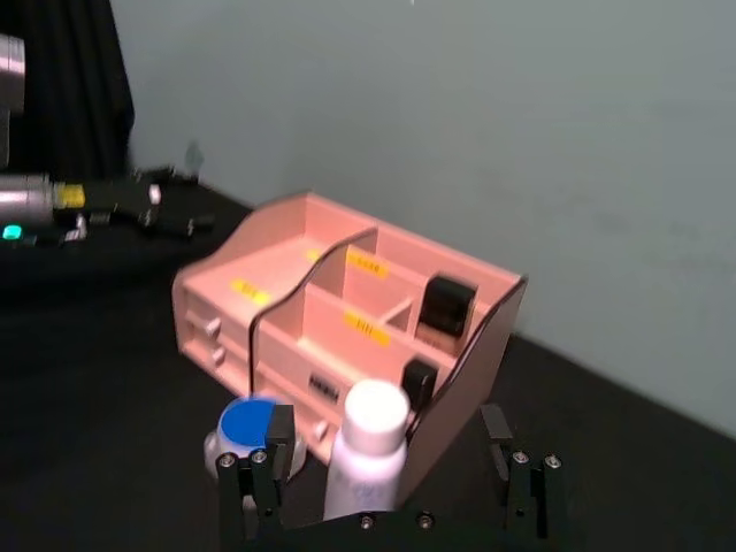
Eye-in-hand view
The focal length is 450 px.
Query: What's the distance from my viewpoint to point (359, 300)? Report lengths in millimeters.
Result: Roughly 469 mm.
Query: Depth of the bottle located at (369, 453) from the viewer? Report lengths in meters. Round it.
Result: Somewhere near 0.25 m.
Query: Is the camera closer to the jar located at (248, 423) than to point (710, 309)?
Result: Yes.
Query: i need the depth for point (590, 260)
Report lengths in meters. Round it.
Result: Approximately 0.51 m.
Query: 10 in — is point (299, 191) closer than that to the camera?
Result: No.
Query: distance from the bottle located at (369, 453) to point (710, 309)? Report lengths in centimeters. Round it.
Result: Close to 41 cm.
